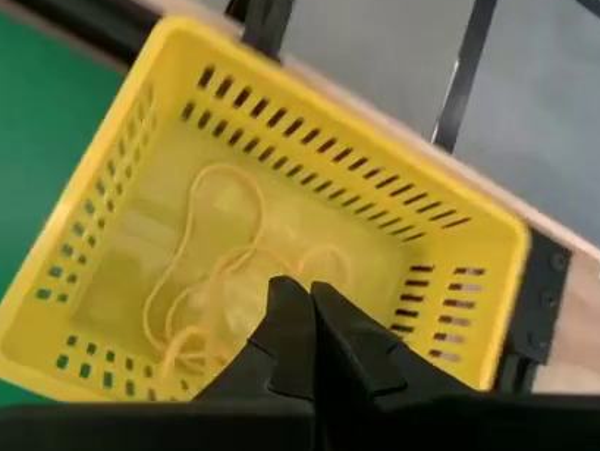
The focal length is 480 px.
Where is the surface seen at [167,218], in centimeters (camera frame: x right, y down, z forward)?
(-5.2, -0.3, 18.4)

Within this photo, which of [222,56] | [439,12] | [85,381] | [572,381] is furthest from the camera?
[439,12]

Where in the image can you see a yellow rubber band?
(253, 249)

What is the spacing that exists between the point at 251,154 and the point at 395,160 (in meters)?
0.06

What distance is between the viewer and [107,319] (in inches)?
6.72

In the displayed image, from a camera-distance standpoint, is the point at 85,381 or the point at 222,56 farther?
the point at 222,56

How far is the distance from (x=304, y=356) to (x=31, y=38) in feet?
0.57

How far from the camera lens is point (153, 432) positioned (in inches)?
1.33

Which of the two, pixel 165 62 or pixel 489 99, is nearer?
pixel 165 62

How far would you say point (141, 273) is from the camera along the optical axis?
0.584 ft

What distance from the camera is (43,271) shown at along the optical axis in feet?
0.39

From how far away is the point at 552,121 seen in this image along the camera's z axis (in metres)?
1.48

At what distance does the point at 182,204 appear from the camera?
187mm

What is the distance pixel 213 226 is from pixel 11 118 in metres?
0.09

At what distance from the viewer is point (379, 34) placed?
4.176 feet

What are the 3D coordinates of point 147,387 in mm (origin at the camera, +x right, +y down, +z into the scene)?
(-50, 52, 152)

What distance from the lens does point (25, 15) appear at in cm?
17.5

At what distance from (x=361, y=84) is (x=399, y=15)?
25.1cm
